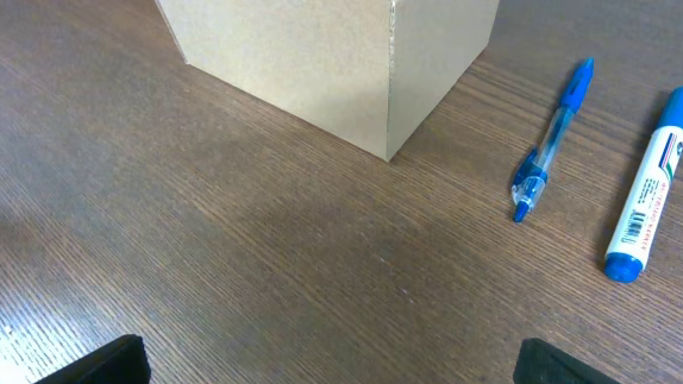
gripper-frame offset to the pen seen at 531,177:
Right: 11 centimeters, up: 0 centimeters, forward: 13 centimeters.
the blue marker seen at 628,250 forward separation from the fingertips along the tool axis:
8 centimeters.
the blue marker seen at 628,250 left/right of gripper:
Right.
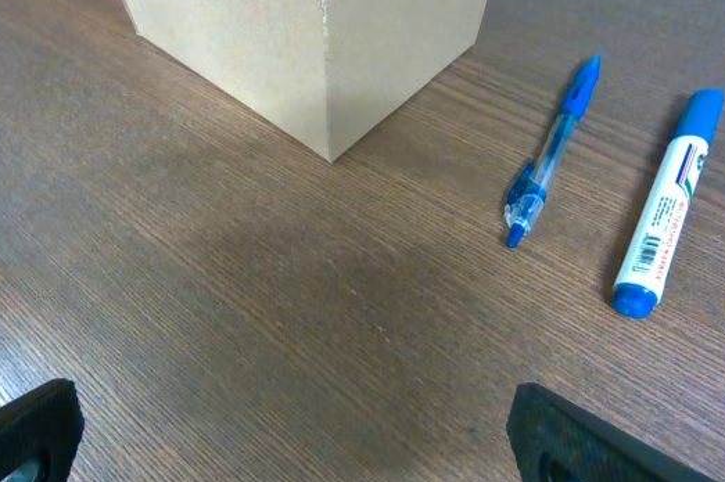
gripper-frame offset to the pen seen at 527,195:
Right: 11 centimeters, up: 0 centimeters, forward: 13 centimeters.
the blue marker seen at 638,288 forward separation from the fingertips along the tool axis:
8 centimeters.
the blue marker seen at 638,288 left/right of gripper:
Right.
